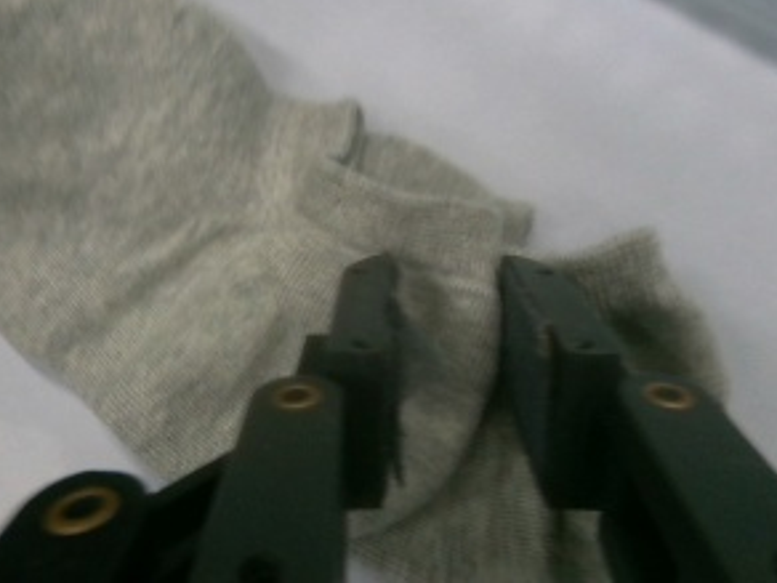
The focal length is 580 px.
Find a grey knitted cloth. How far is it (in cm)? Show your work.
Position in the image: (145, 203)
Edge pixels: (125, 440), (332, 105)
Span in the image = √((332 − 125)² + (440 − 105)²) = 394 px
Physical span ≈ 7.4 cm
Distance from the camera = focal length × physical span ÷ span in the image = 580 × 7.4 ÷ 394 = 10.9 cm
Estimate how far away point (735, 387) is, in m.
0.114
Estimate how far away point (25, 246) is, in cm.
10.6
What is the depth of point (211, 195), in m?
0.111
